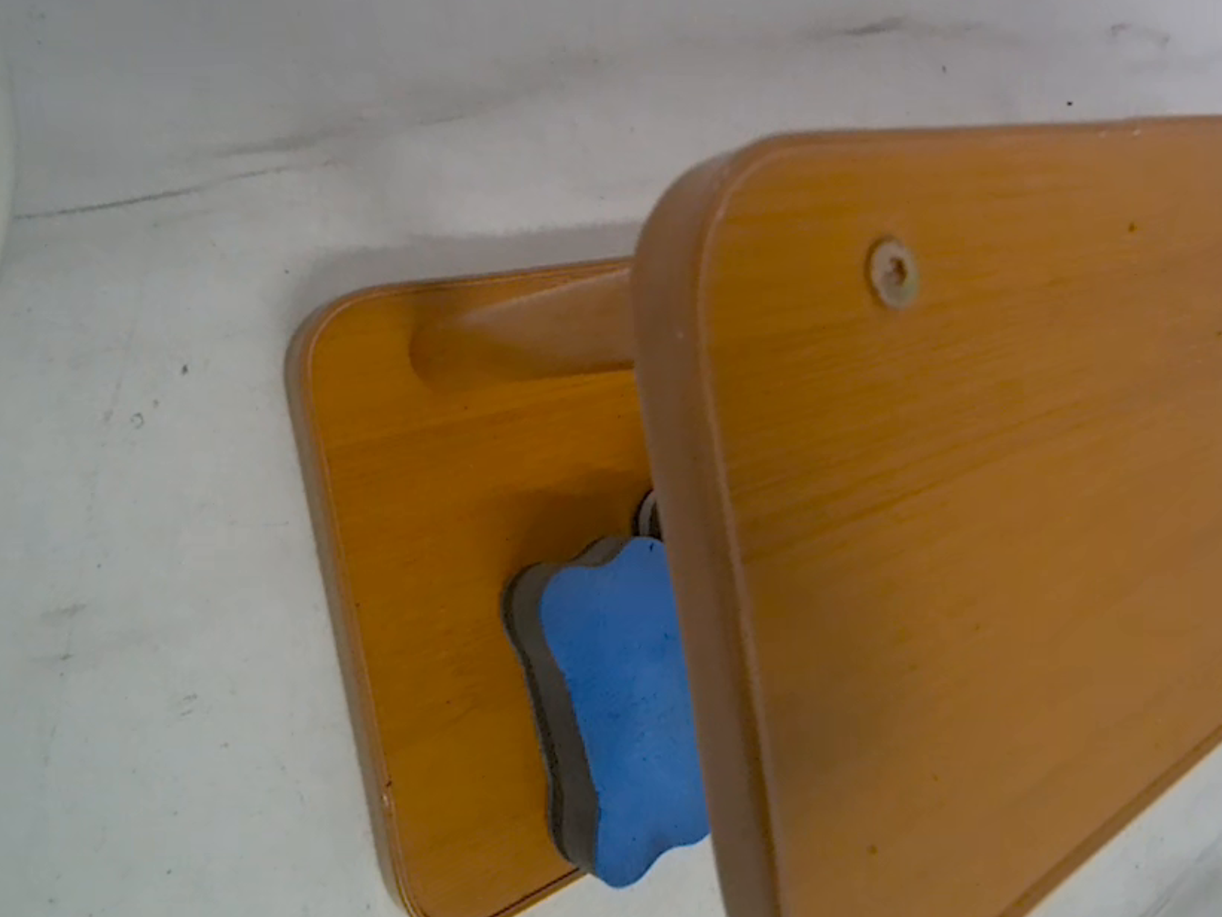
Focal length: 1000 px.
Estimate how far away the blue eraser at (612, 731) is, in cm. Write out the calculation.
Actual span ≈ 7.0 cm
Edge pixels: (580, 557), (640, 878)
Apparent span = sqrt((640 - 580)^2 + (878 - 557)^2) = 327 px
Depth = focal length * actual span / apparent span = 1000 * 7.0 / 327 = 21.4 cm
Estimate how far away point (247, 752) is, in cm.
20.4
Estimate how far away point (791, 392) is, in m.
0.106
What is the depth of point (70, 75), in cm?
18.7
